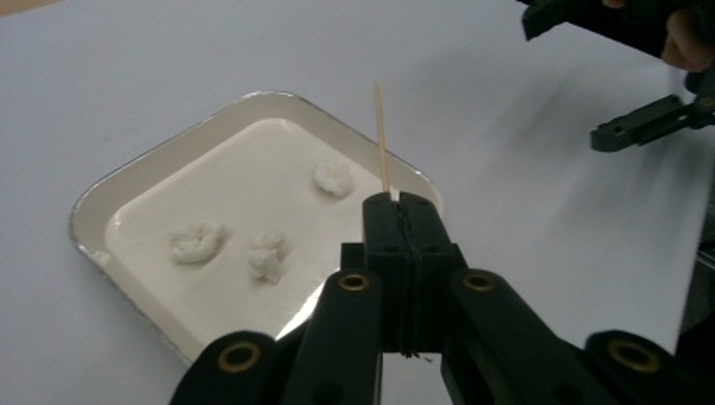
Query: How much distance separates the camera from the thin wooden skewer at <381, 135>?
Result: 227mm
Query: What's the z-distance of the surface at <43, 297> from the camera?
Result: 169mm
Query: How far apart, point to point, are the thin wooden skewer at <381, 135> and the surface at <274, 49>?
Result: 145mm
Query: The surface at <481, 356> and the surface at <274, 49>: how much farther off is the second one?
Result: 247mm
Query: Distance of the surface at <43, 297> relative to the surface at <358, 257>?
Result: 171mm
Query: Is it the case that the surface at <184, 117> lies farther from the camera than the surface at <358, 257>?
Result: Yep
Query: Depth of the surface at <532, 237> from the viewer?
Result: 221mm
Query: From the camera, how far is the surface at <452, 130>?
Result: 271mm
